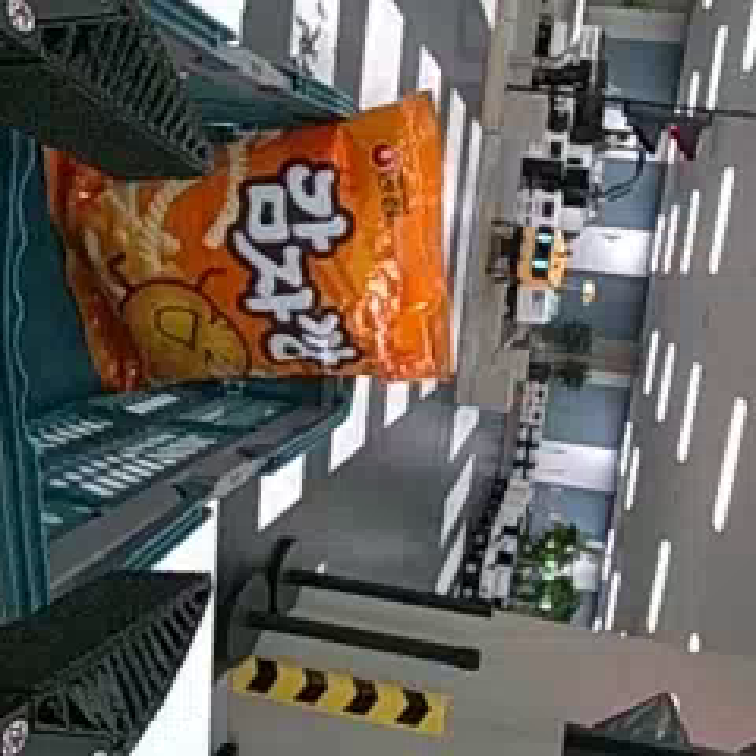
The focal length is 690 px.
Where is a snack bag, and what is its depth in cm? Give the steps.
Position in the image: (259, 269)
Opposite edges: (67, 264), (440, 235)
Apparent size = √((440 − 67)² + (264 − 235)²) = 374 px
Actual size ≈ 21.7 cm
Distance from the camera = focal length × actual size / apparent size = 690 × 21.7 / 374 = 40.0 cm
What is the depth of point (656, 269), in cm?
1258.0
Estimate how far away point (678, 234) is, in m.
11.108
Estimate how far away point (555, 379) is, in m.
13.547
